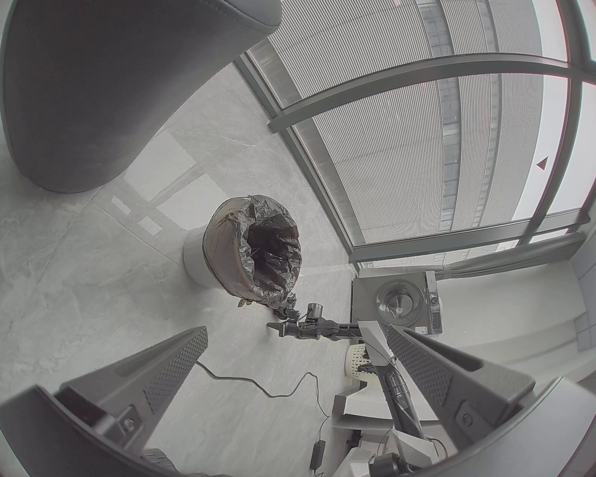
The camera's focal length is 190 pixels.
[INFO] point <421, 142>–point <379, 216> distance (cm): 68
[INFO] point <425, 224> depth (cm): 145
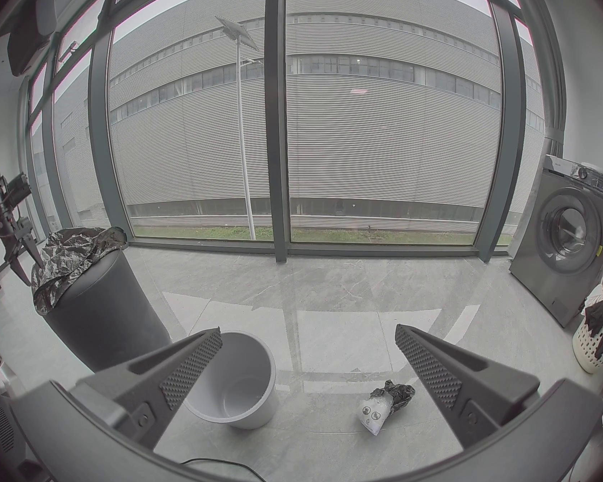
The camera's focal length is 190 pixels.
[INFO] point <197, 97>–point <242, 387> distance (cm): 135
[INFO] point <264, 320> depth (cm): 70
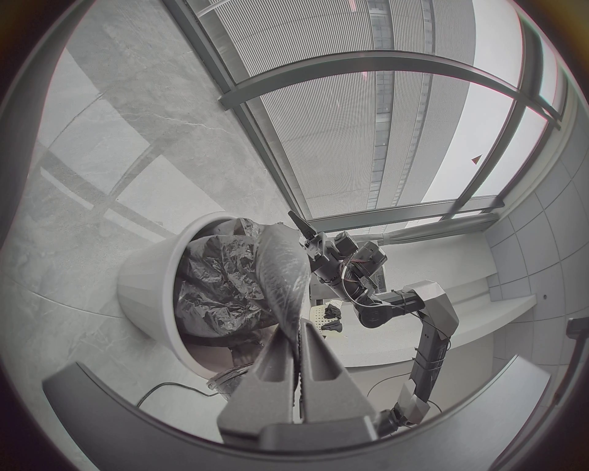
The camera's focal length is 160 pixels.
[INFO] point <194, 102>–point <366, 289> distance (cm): 74
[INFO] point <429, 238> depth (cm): 165
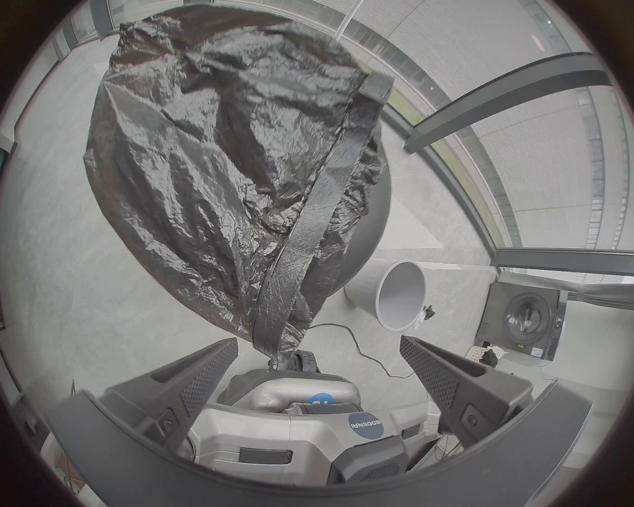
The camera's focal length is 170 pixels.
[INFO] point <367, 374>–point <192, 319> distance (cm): 76
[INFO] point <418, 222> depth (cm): 76
